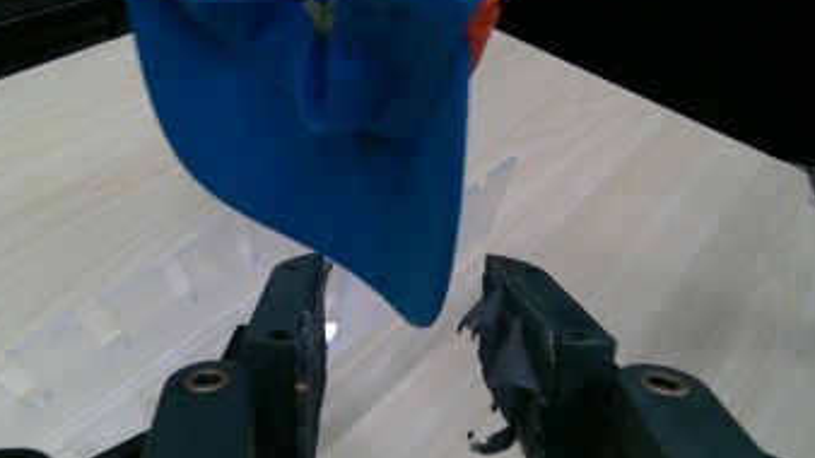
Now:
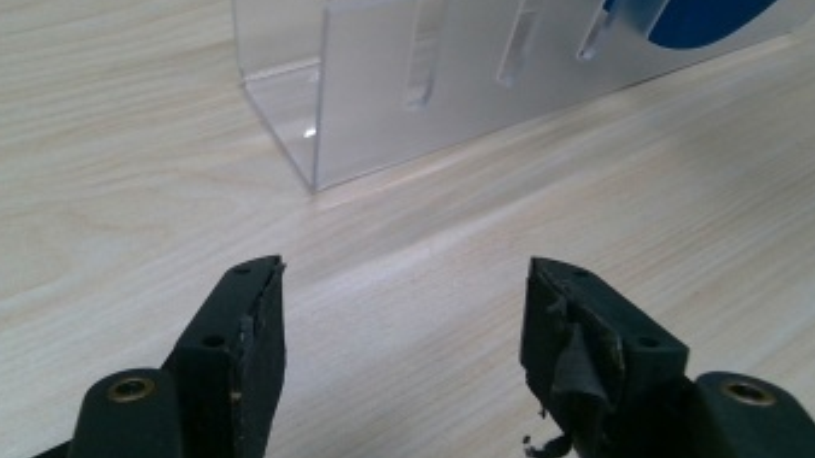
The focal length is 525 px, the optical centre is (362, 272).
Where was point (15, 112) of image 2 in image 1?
out of view
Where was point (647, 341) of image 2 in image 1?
on the gripper
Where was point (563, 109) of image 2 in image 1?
hidden
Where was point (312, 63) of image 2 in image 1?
[56, 431]
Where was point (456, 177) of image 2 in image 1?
out of view
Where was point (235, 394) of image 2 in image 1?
on the gripper
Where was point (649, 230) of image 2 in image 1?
out of view
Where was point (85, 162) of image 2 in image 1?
out of view
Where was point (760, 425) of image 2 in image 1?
on the gripper
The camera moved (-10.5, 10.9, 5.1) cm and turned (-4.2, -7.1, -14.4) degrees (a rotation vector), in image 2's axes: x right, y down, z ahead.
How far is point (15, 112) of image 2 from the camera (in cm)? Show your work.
Match in image 1: out of view, so can't triangulate
Depth ≈ 18.8 cm
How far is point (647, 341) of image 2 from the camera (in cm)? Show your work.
Match in image 1: it moves with the camera, so can't triangulate
Depth ≈ 7.4 cm
